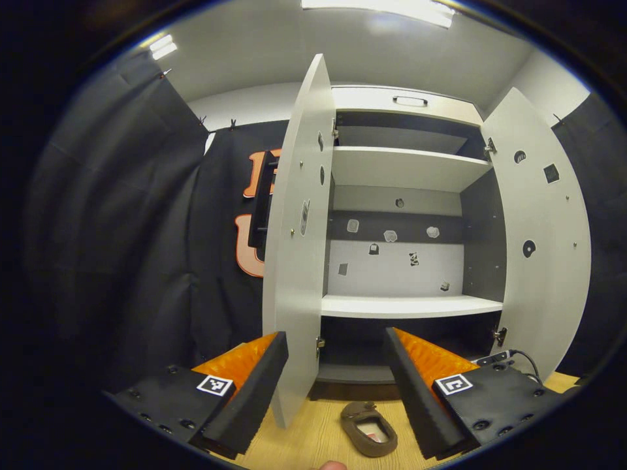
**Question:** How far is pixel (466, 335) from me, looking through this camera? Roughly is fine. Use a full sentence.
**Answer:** Relative to the camera, pixel (466, 335) sits at a depth of 48 centimeters.

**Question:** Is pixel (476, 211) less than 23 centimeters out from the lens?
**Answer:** No.

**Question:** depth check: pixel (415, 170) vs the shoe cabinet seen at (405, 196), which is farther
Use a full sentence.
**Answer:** Seen from the camera, of pixel (415, 170) and the shoe cabinet seen at (405, 196) the further one is the shoe cabinet seen at (405, 196).

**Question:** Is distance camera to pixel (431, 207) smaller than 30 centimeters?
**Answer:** No.

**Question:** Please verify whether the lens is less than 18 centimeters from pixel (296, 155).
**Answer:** No.

